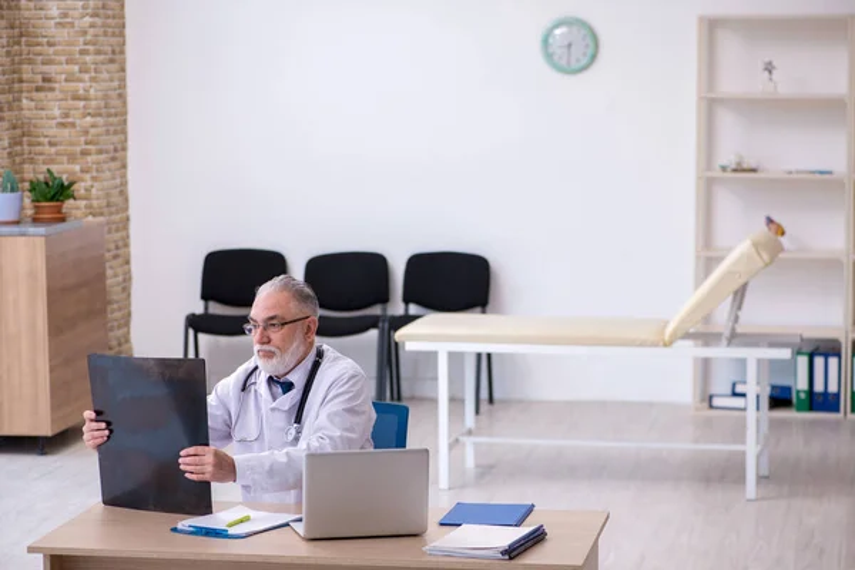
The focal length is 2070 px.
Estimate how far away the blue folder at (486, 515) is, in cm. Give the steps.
Edge pixels: (445, 513), (530, 513)
Real size ≈ 20.2 cm
Size in the image = 530 - 445 = 85 px
Distance from the camera = focal length · real size / size in the image = 2070 · 20.2 / 85 = 491.9 cm
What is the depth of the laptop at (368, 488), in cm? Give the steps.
Edge pixels: (302, 496), (428, 491)
Real size ≈ 27.8 cm
Size in the image = √((428 - 302)² + (496 - 491)²) = 126 px
Distance from the camera = focal length · real size / size in the image = 2070 · 27.8 / 126 = 456.7 cm
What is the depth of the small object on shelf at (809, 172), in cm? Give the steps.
Edge pixels: (785, 172), (834, 172)
Real size ≈ 25.8 cm
Size in the image = 834 - 785 = 49 px
Distance from the camera = focal length · real size / size in the image = 2070 · 25.8 / 49 = 1089.9 cm
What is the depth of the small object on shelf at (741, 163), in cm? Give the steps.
Edge pixels: (717, 165), (758, 165)
Real size ≈ 21.7 cm
Size in the image = 758 - 717 = 41 px
Distance from the camera = focal length · real size / size in the image = 2070 · 21.7 / 41 = 1095.6 cm
